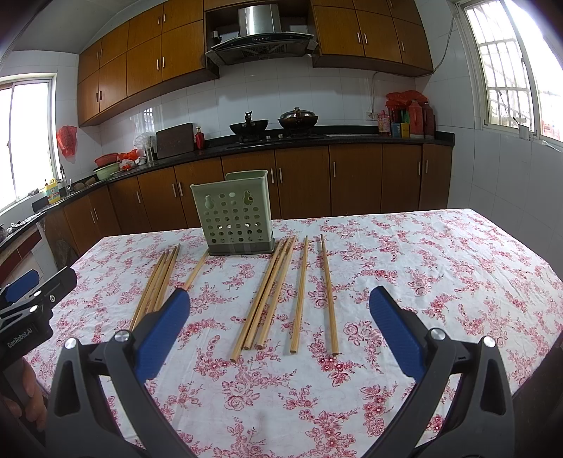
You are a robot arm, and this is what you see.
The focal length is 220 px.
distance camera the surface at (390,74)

approx. 154.0 centimetres

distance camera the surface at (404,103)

approx. 145.5 centimetres

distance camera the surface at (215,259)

approx. 39.4 centimetres

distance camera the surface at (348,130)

approx. 180.8 centimetres

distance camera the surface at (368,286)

approx. 28.3 centimetres

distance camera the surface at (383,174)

approx. 144.6 centimetres

